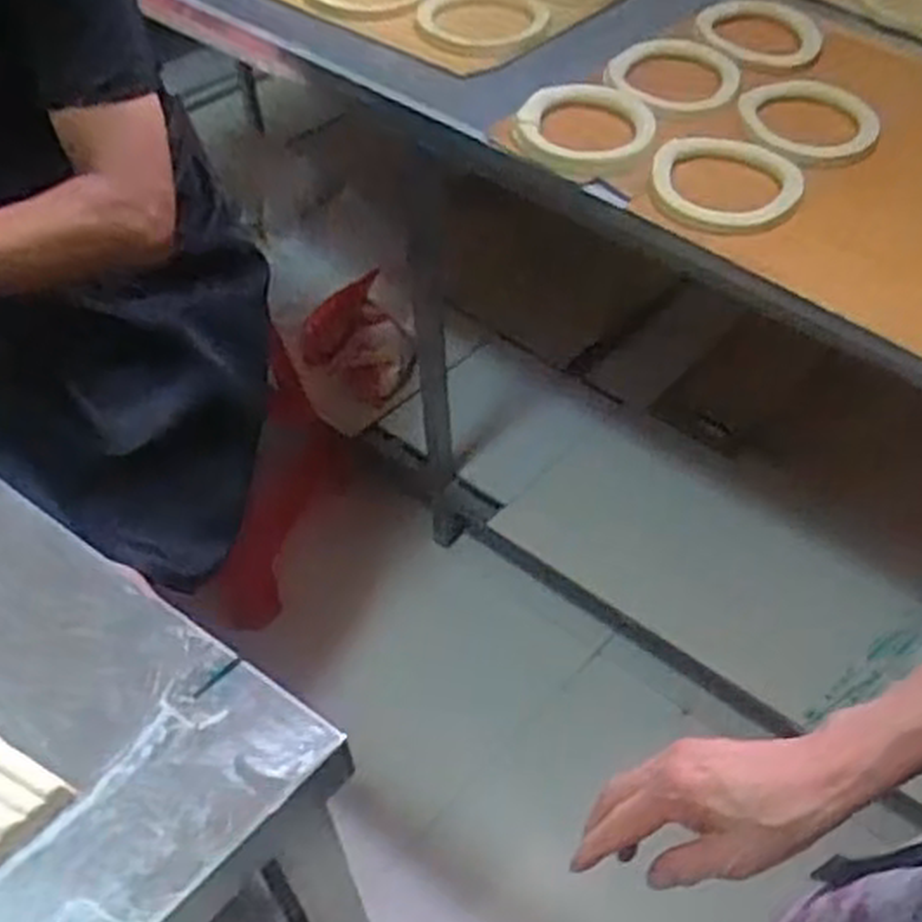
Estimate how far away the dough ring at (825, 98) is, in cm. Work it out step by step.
Edge pixels: (739, 96), (877, 141)
Actual span: about 16.5 cm
Span in pixels = sqrt((877 - 739)^2 + (141 - 96)^2) = 145 px
Focal length: about 980 px
Depth = focal length * actual span / span in pixels = 980 * 16.5 / 145 = 111.5 cm
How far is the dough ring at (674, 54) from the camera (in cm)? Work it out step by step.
Edge pixels: (605, 69), (740, 81)
Actual span: about 15.6 cm
Span in pixels = sqrt((740 - 605)^2 + (81 - 69)^2) = 136 px
Depth = focal length * actual span / span in pixels = 980 * 15.6 / 136 = 112.4 cm
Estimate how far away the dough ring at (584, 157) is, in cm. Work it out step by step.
Edge pixels: (512, 126), (656, 132)
Actual span: about 15.7 cm
Span in pixels = sqrt((656 - 512)^2 + (132 - 126)^2) = 144 px
Depth = focal length * actual span / span in pixels = 980 * 15.7 / 144 = 106.8 cm
